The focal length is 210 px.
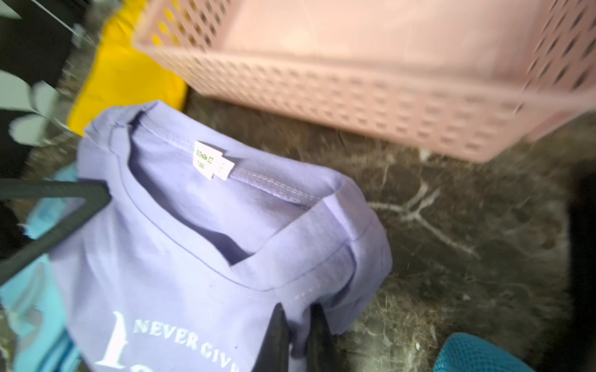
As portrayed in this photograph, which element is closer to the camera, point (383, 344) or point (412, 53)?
point (383, 344)

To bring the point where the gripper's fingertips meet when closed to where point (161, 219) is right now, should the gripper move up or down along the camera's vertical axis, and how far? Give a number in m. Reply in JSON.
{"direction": "up", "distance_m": 0.033}

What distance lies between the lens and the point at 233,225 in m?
0.128

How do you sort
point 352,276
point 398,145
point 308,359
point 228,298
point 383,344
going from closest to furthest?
point 308,359
point 352,276
point 228,298
point 383,344
point 398,145

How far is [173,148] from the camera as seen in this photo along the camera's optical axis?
14.6 cm

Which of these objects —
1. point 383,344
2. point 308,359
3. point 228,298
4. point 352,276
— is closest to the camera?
point 308,359

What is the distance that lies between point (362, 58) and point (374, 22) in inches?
1.33

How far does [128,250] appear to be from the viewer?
144 millimetres

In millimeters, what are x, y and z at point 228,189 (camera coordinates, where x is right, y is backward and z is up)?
(-41, -130, 1)

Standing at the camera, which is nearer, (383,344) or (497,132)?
(497,132)

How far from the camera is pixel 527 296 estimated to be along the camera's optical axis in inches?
5.12

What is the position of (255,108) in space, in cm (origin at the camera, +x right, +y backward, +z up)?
(-4.5, -23.9, 8.8)

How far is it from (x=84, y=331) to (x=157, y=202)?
0.309ft

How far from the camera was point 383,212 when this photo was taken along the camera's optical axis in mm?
171

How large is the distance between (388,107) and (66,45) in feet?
2.446

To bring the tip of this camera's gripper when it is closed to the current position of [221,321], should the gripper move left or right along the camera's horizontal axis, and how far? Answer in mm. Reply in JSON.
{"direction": "left", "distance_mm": 45}

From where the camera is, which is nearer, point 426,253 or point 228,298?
point 228,298

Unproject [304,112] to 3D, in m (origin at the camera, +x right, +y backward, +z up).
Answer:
(0.009, -0.192, 0.067)

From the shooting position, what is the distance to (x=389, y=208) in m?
0.170

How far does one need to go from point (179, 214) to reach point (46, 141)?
53.4 centimetres

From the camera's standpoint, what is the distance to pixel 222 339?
4.91 inches

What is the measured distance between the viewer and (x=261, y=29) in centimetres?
25.4

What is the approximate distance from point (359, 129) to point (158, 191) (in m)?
0.162

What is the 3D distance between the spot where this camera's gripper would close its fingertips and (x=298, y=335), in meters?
0.019

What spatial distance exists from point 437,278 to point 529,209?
2.85 inches

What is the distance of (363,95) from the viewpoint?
127 millimetres

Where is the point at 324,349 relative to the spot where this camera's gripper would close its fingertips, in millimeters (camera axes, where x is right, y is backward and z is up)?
(8, 31, 5)
